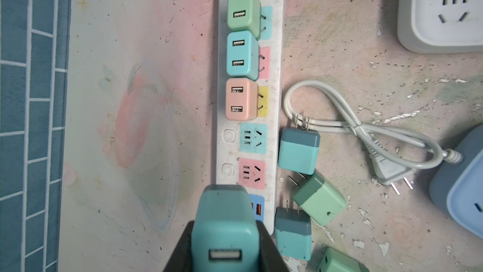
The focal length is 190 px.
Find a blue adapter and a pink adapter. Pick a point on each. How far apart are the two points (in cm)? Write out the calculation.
Blue adapter: at (240, 54), depth ≈ 18.9 cm
Pink adapter: at (240, 99), depth ≈ 19.2 cm
Gap in the image plane ≈ 4.1 cm
Depth gap = 19.2 - 18.9 = 0.3 cm
Total distance = √(gap in the image plane² + depth gap²) = √(4.1² + 0.3²) = 4.1 cm
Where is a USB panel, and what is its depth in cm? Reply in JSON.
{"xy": [259, 208], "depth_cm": 24.0}
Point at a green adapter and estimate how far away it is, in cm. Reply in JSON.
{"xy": [243, 6], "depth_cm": 18.2}
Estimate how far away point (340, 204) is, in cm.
21.0
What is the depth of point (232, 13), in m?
0.187
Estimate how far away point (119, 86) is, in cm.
35.8
